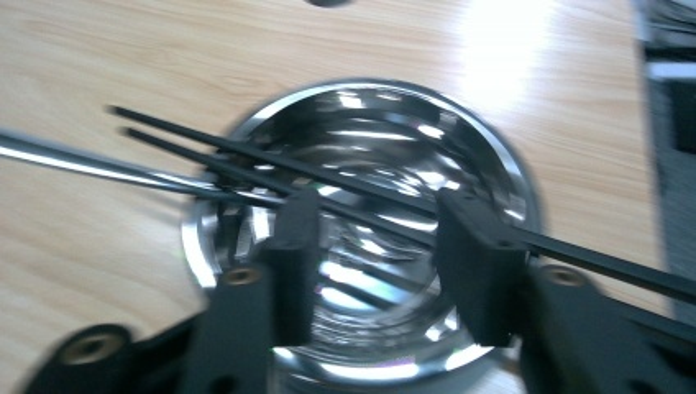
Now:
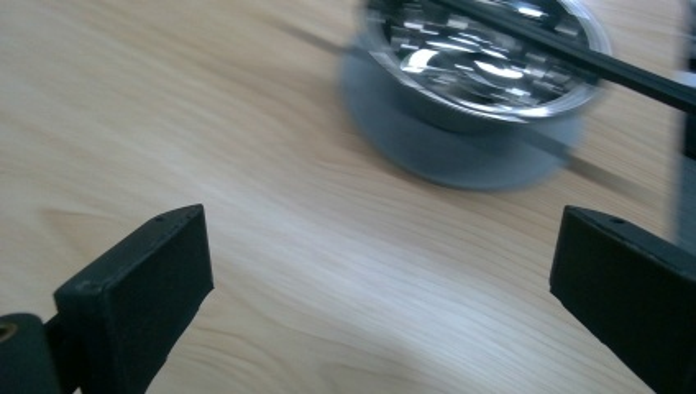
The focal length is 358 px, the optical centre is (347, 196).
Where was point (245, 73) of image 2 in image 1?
[89, 269]
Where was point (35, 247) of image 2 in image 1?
out of view
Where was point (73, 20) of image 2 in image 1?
out of view
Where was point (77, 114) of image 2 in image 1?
out of view
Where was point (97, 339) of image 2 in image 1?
on the gripper
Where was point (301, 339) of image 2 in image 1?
out of view
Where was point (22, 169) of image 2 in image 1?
out of view
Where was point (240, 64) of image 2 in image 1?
[84, 257]
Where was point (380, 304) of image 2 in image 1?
out of view
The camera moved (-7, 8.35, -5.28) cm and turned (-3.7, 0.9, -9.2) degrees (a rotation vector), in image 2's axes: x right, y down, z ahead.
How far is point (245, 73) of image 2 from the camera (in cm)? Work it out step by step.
In image 1: (89, 269)
Lens distortion: small
Corrected for the turn = (89, 269) rotated by (3.7, -0.9, 9.2) degrees = (76, 203)
Disparity in x = 76 - 245 = -169 px
Pixels from centre = 76 - 347 = -271 px
Depth = (focal length * move right - pixels from centre * move ahead) / disparity = (358 * (-7) - (-271) * (-5.28)) / (-169) = (-2506 - 1430.88) / (-169) = -3936.88 / (-169) = 23.3 cm
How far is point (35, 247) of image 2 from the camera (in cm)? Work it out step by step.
In image 1: out of view, so can't triangulate
Estimated depth ≈ 16.5 cm
